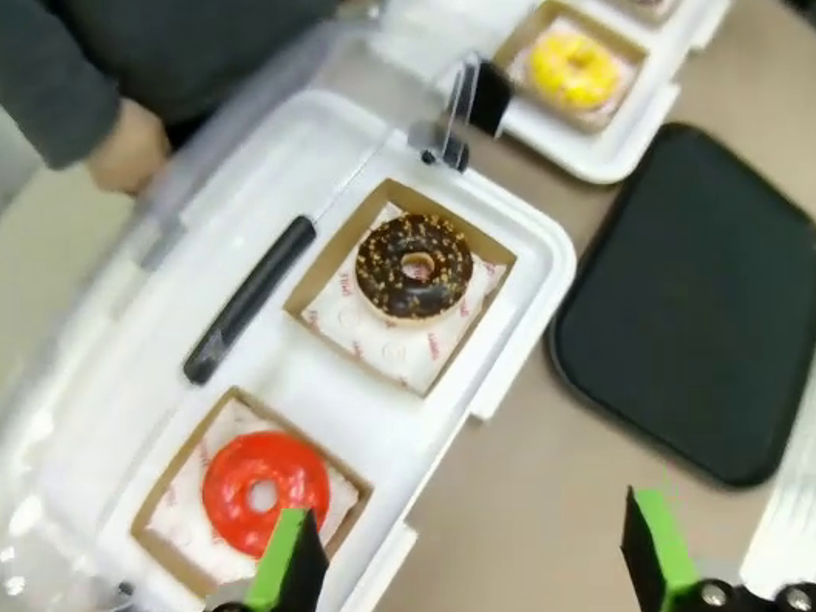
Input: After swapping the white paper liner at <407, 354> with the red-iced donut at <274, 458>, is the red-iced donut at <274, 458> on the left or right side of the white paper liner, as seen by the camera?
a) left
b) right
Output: b
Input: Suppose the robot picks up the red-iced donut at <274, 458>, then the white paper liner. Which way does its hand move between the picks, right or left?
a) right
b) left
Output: a
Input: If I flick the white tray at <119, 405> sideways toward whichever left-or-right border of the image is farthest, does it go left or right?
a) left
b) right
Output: b
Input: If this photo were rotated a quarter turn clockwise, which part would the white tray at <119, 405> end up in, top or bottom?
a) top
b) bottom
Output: a
